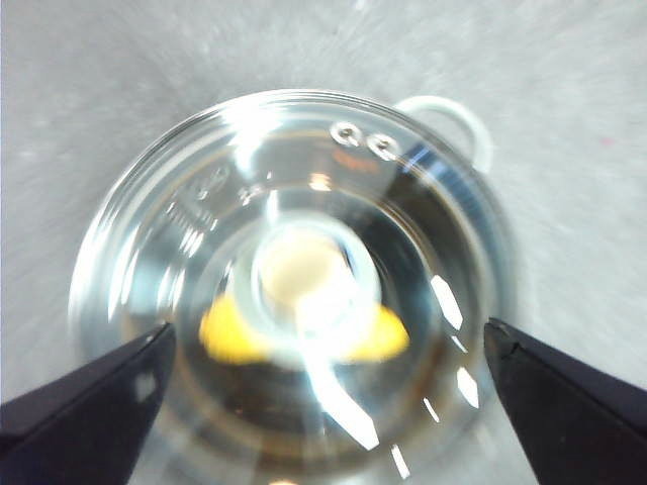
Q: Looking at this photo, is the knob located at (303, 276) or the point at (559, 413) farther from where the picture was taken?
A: The knob located at (303, 276)
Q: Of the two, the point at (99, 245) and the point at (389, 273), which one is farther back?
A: The point at (389, 273)
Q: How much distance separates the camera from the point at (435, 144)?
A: Approximately 27.2 cm
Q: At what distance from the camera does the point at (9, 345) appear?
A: Approximately 37.2 cm
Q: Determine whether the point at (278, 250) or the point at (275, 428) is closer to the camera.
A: The point at (278, 250)
